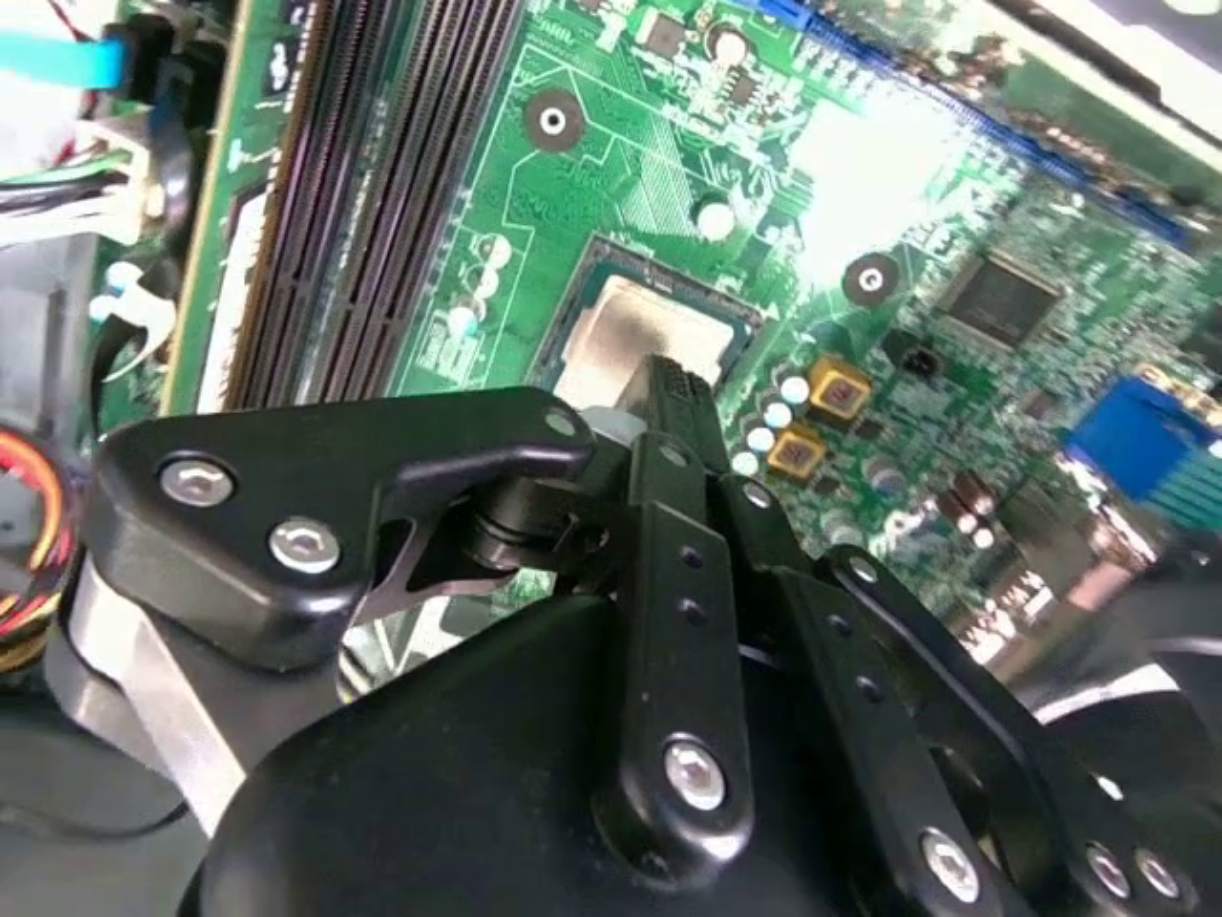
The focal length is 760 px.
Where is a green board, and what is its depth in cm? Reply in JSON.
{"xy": [837, 167], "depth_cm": 15.2}
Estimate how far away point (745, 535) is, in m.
0.113
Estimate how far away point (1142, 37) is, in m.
0.077
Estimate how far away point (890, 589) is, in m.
0.118
